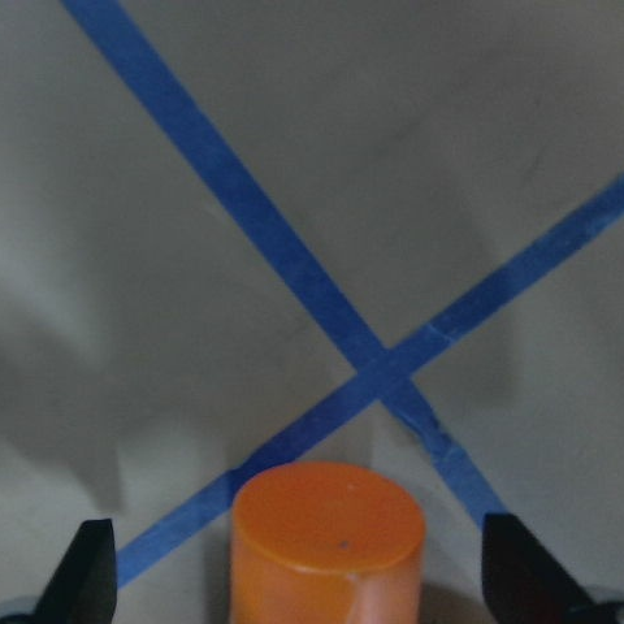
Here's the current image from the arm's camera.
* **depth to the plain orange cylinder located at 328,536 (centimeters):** 13.9
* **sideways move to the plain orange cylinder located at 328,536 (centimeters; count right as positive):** 0.6
